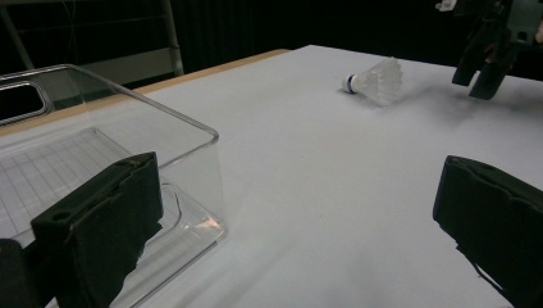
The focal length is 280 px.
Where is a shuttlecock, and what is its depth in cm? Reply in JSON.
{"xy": [377, 80], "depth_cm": 37.9}
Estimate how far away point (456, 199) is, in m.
0.079
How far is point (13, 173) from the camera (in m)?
0.257
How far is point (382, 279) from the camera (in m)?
0.168
